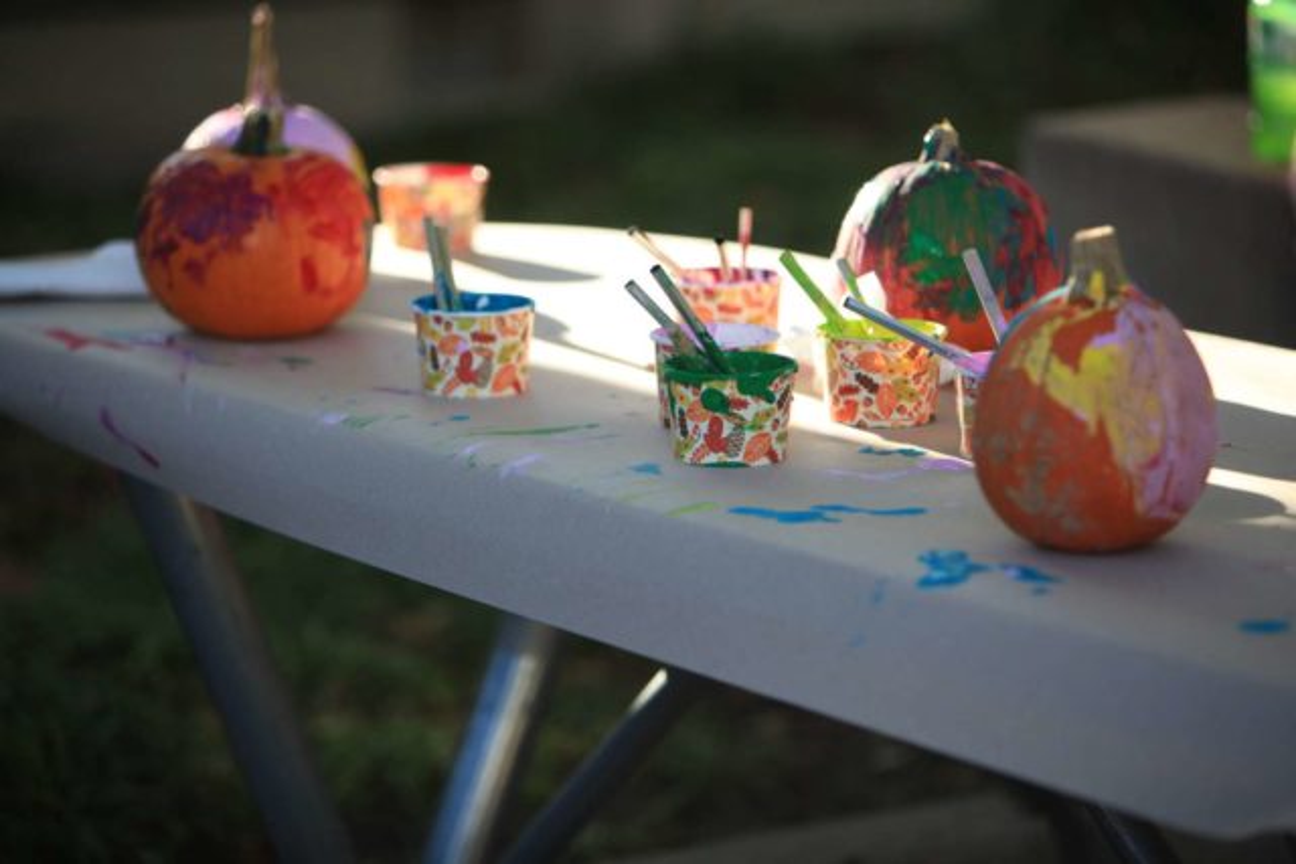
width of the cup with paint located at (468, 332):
9 cm
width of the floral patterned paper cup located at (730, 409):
8 cm
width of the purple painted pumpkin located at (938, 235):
16 cm
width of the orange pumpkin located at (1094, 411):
14 cm
